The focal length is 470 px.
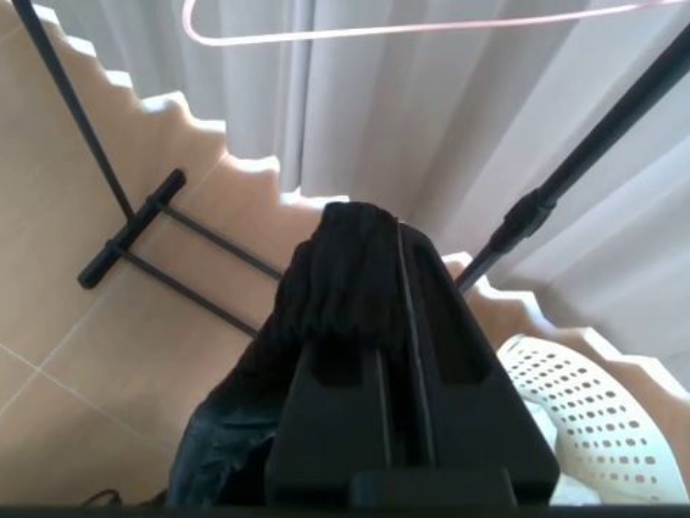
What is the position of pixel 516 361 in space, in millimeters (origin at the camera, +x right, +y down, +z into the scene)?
(375, 224, 1013)

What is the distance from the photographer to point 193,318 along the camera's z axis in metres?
1.206

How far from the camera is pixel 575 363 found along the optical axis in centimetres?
97.1

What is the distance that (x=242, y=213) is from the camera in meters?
1.342

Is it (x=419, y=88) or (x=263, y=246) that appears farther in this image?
(x=263, y=246)

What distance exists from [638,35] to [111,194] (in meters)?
1.275

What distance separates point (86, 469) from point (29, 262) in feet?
1.810

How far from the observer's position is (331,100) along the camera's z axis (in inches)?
39.95

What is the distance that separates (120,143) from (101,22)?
327 mm

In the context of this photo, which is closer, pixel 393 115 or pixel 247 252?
pixel 393 115

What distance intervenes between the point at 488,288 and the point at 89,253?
1.085m

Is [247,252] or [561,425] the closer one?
[561,425]

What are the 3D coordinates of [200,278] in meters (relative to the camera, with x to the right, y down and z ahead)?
(-0.384, 0.051, 1.249)

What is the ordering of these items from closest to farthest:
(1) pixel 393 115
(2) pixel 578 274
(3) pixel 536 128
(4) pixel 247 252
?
(3) pixel 536 128
(1) pixel 393 115
(2) pixel 578 274
(4) pixel 247 252

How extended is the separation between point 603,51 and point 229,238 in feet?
3.195

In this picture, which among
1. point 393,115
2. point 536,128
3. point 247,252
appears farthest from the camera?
point 247,252

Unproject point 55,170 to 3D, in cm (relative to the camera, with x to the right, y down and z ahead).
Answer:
(-82.7, -25.3, 132.9)

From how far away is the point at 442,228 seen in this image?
3.866ft

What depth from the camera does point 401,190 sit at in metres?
1.200

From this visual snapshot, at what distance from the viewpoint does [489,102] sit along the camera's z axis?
84.7cm

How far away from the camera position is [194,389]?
3.733 ft

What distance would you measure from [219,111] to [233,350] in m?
0.658

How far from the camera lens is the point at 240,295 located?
124.2 centimetres
